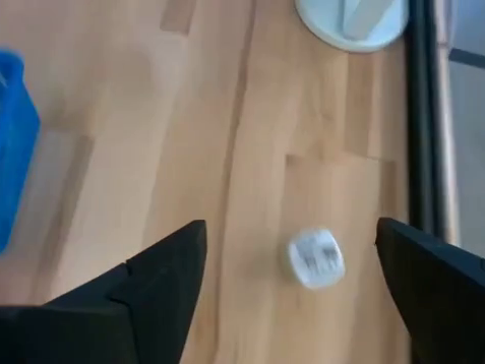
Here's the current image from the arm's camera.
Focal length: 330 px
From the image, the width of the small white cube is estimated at 1.3 inches.
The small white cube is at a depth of 7.6 inches.
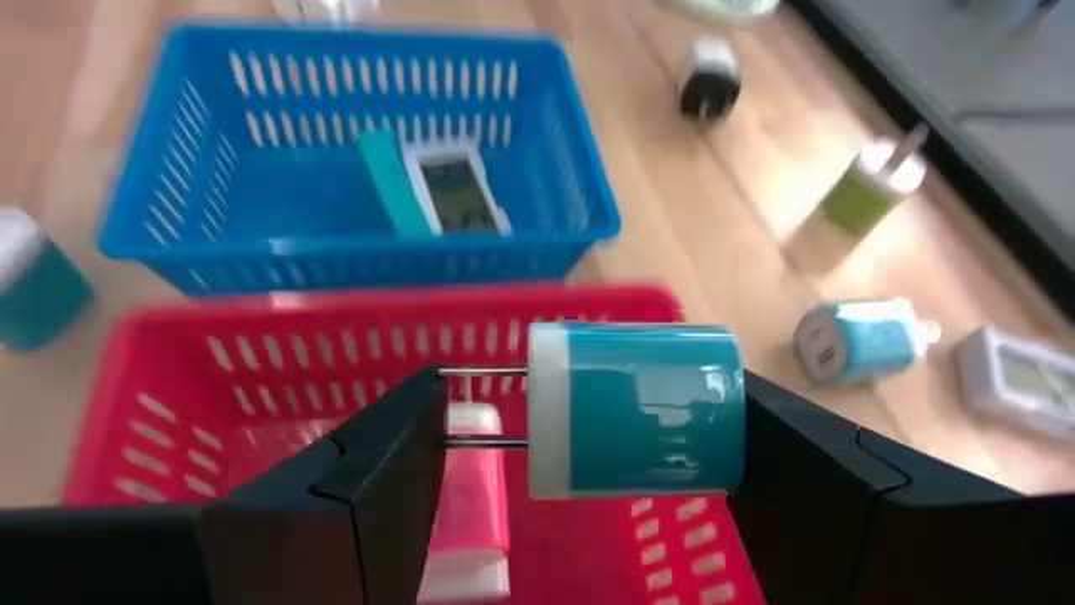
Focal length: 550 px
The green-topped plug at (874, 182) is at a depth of 10.2 inches.
